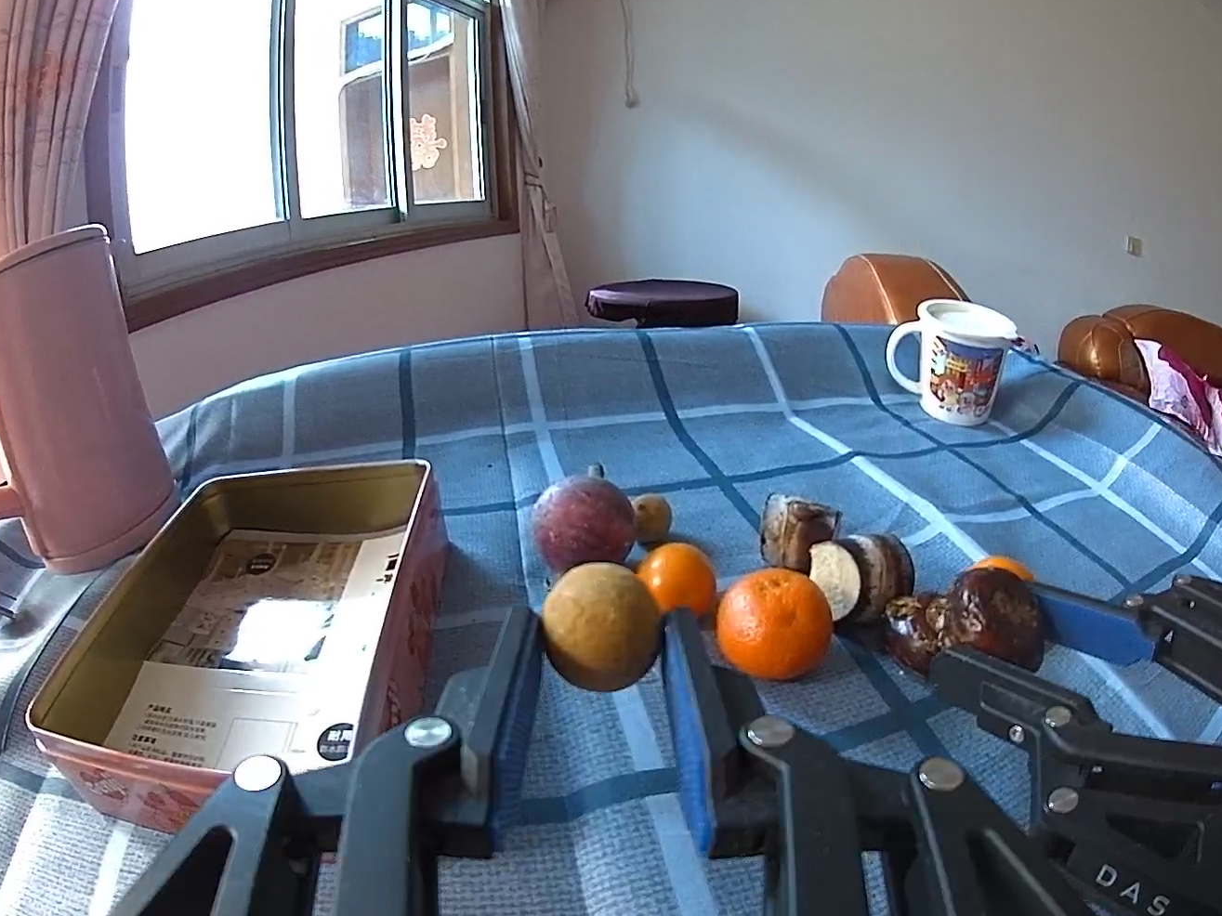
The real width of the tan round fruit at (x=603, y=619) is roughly 23 millimetres.
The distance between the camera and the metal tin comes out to 117 millimetres.
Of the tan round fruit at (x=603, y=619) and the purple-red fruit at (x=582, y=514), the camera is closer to the tan round fruit.
